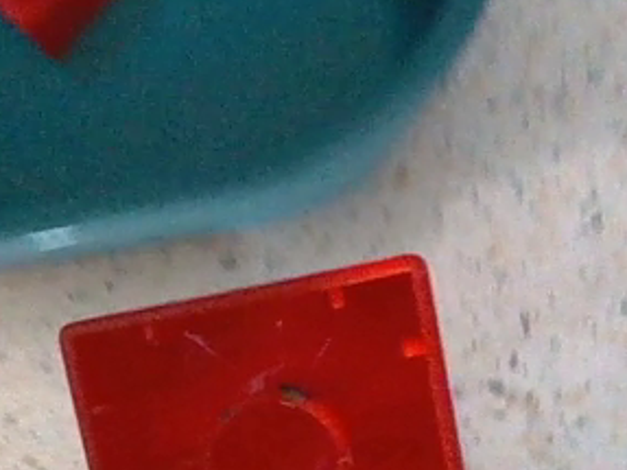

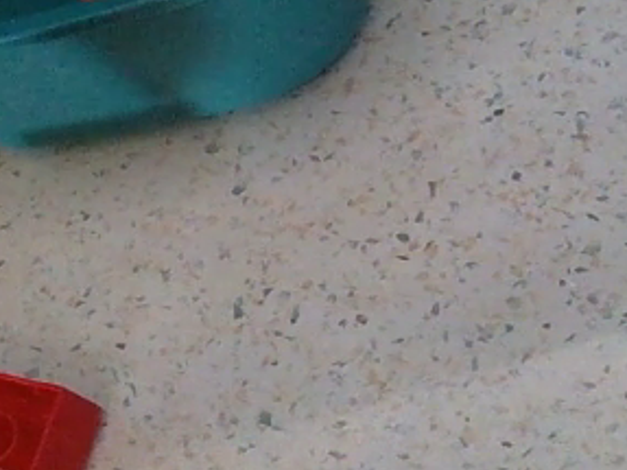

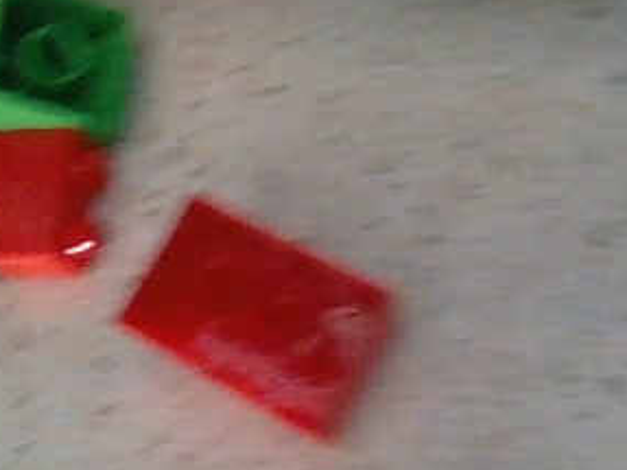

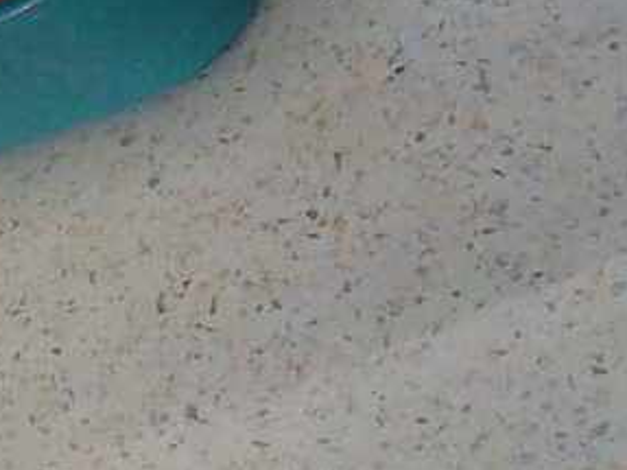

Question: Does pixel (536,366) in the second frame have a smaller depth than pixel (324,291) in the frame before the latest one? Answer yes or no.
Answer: no

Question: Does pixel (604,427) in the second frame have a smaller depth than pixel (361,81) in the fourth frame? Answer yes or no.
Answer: yes

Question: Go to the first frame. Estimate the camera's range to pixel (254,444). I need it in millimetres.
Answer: 69 millimeters

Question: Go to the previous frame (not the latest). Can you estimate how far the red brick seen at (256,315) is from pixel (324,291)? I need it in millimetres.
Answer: 14 millimeters

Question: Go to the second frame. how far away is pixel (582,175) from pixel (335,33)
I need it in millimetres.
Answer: 76 millimeters

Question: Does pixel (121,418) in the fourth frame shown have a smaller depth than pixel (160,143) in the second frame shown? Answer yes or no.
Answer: yes

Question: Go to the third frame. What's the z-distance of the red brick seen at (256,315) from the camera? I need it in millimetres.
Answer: 165 millimeters

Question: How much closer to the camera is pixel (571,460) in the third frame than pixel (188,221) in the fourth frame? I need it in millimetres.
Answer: 69 millimeters

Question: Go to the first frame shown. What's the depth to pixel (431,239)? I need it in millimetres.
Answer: 193 millimeters

